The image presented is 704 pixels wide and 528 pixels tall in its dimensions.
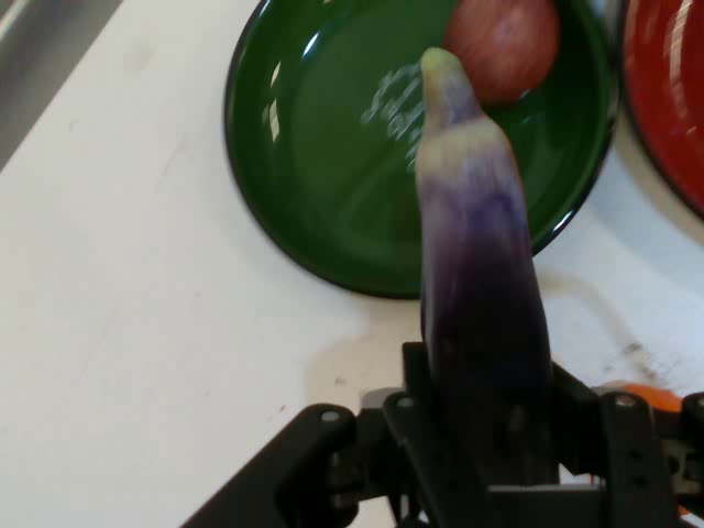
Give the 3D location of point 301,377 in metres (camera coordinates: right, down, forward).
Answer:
(-0.032, 0.072, 0.414)

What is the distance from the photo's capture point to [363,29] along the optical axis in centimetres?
42.3

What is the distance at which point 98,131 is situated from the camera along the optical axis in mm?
477

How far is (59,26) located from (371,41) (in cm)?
24.2

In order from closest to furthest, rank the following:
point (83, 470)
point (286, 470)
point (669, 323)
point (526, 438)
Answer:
point (286, 470)
point (526, 438)
point (669, 323)
point (83, 470)

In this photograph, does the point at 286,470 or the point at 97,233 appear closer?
the point at 286,470

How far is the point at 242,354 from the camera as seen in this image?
0.427 m

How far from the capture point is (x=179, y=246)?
449 mm

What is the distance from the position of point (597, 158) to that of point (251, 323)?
0.229 meters

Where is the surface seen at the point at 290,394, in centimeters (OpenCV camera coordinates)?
(-3.9, 8.2, 41.5)

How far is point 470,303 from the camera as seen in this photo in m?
0.149

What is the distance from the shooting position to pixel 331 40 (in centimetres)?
42.9

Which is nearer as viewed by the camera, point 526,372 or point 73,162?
point 526,372

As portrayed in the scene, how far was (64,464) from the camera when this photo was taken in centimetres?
45.8

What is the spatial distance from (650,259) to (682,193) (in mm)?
40

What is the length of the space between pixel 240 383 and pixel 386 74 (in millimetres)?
216

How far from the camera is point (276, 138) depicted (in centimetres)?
43.3

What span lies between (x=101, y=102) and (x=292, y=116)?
148 mm

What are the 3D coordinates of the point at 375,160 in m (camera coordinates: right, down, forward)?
(0.014, -0.064, 0.413)

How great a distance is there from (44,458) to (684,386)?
40.9 cm

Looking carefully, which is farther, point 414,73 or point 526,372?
point 414,73

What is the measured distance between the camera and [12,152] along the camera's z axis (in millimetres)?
498

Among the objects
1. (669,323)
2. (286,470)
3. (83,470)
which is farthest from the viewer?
(83,470)
